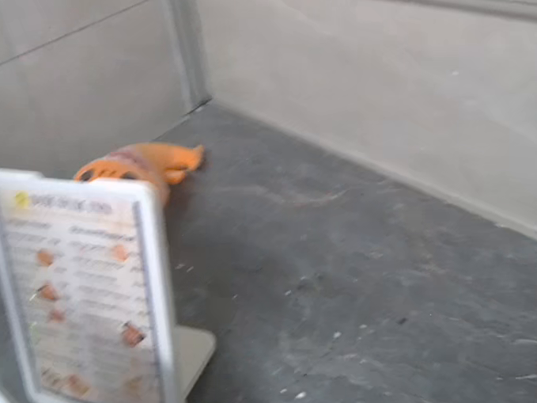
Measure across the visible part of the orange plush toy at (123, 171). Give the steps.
Physical span ≈ 14.4 cm
Opposite edges: (81, 168), (186, 176)
Span in the image = √((186 - 81)² + (176 - 168)²) = 105 px
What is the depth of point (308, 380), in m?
0.48
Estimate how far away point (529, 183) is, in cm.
57.3
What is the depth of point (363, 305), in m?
0.54
